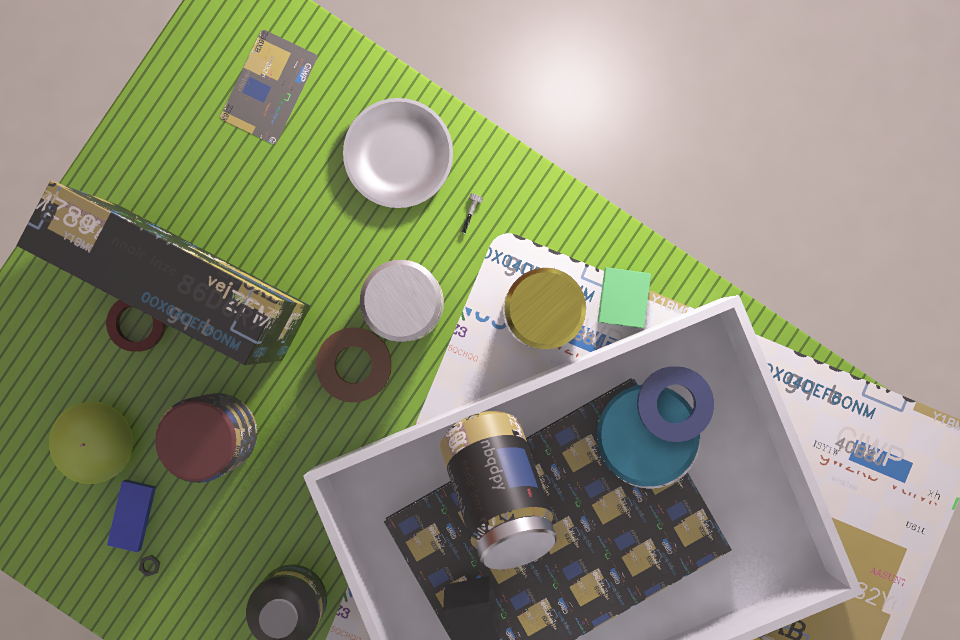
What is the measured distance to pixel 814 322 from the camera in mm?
2434

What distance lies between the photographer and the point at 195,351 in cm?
179.0

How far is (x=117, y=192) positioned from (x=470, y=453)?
40.1 cm

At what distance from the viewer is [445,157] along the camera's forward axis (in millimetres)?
1778

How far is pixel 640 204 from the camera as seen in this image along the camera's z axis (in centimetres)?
243.5

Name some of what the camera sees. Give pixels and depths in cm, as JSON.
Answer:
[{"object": "block", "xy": [131, 515], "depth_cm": 176.7}]

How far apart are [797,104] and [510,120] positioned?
338 mm

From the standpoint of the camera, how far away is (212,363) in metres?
1.79

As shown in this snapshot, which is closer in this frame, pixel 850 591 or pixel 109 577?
pixel 850 591

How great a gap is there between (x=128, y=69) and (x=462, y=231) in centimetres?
79.6

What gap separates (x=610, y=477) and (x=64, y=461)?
0.46 metres

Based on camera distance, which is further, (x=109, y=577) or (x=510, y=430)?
(x=109, y=577)

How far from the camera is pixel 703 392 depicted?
5.532 feet

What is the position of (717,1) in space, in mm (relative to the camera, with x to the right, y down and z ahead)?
(279, -375, 2437)

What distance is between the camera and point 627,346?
1.67 m

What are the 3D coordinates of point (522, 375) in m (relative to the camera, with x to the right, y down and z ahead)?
(0.037, 0.048, 1.789)

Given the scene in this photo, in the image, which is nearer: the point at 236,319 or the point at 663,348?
the point at 236,319

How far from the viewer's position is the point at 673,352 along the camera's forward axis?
1.79 metres
